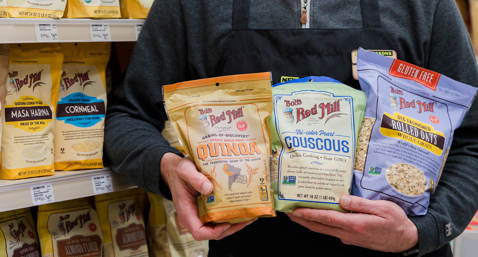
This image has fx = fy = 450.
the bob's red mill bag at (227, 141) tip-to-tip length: 0.215 meters
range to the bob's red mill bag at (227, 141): 0.664 meters
